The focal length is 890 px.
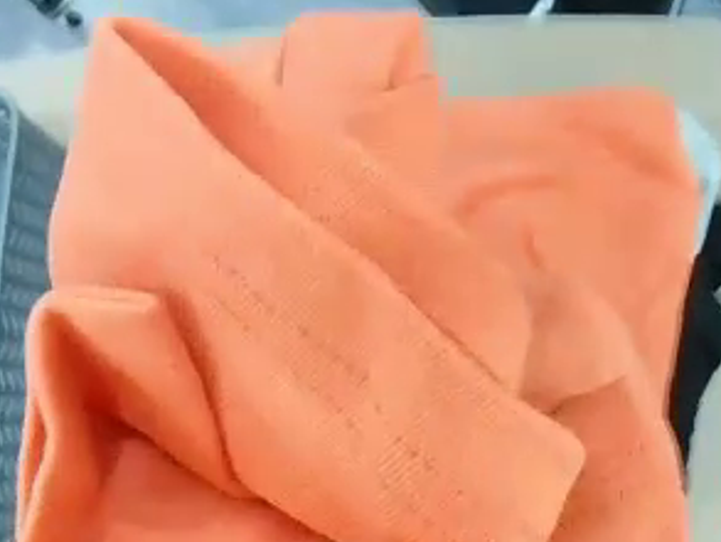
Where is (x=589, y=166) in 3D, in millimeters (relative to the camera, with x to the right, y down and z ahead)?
(125, -59, 479)

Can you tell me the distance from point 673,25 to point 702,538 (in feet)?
1.183

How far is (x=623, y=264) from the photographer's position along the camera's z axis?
447mm

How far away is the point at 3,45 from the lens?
167.0 cm

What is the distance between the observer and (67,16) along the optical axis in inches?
63.67

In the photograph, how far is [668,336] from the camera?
446mm

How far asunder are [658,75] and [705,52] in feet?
0.132

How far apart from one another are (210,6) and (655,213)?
52.09 inches

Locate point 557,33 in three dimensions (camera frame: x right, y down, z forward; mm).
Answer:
(137, -171, 609)

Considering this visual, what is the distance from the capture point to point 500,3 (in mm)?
822

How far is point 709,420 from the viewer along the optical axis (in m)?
0.557

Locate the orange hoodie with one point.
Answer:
(343, 375)

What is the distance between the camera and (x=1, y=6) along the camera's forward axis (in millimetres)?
1685

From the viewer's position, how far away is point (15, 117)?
1.724ft
